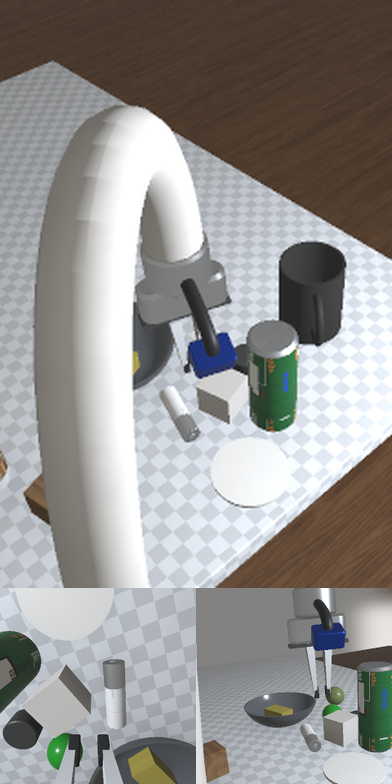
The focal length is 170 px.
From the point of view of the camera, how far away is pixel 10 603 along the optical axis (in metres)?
0.154

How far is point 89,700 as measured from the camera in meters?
0.173

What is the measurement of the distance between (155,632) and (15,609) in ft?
0.433

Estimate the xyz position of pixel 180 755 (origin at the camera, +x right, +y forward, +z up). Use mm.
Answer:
(100, 213, -84)

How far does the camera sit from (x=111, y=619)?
162 millimetres

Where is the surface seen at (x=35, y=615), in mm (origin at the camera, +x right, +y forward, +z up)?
(-57, 155, 64)

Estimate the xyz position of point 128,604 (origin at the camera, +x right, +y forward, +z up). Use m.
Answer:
(0.028, 0.157, 0.074)

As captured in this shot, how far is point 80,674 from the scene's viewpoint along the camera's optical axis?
181mm

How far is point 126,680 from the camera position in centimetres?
18.5

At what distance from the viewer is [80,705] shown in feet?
0.482

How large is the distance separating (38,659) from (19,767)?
6.16 inches

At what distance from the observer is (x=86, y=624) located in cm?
15.9

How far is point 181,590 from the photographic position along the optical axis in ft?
0.507

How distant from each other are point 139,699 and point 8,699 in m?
0.133

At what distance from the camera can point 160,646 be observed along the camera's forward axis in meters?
0.172
